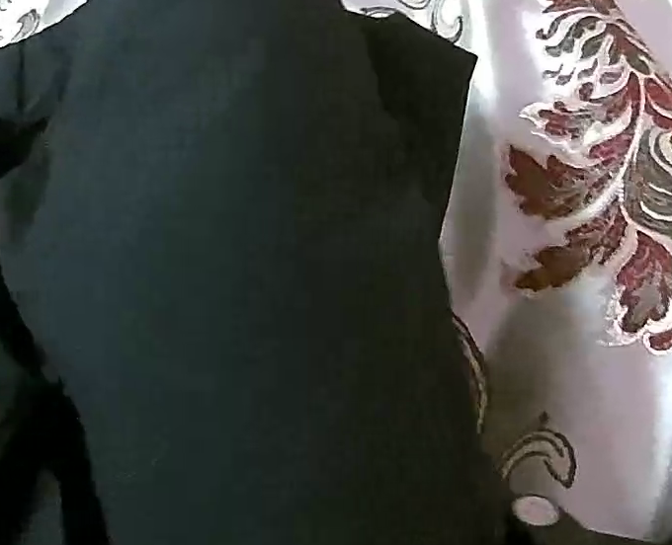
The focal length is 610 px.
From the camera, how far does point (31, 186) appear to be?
12.4 centimetres

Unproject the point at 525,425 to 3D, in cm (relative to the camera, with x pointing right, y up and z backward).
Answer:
(5.8, -4.6, -17.5)

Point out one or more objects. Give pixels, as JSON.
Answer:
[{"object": "garment", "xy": [201, 207]}]

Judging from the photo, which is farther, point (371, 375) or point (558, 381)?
point (558, 381)

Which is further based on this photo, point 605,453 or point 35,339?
point 605,453

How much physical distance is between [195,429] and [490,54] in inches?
8.48

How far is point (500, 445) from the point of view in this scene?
0.175 meters

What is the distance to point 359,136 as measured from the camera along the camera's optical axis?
11.1cm

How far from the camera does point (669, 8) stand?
259 mm

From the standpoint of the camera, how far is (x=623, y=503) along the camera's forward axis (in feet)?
0.499

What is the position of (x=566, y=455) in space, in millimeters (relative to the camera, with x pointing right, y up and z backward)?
(69, -53, -164)

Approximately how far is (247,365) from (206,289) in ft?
0.048

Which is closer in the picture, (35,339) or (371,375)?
(371,375)

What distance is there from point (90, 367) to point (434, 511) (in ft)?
0.205

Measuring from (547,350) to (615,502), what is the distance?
5.3cm

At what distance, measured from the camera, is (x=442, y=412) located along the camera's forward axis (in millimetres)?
90

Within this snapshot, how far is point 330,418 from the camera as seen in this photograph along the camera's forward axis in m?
0.087

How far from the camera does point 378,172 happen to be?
0.353 ft
